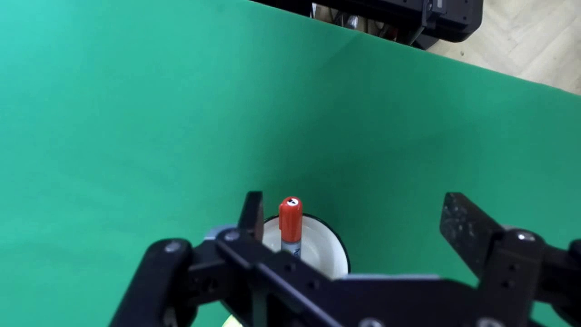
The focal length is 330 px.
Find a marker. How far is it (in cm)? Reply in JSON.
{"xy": [291, 205], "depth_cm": 26.2}
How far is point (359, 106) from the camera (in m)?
0.406
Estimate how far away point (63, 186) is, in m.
0.339
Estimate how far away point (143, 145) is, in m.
0.360
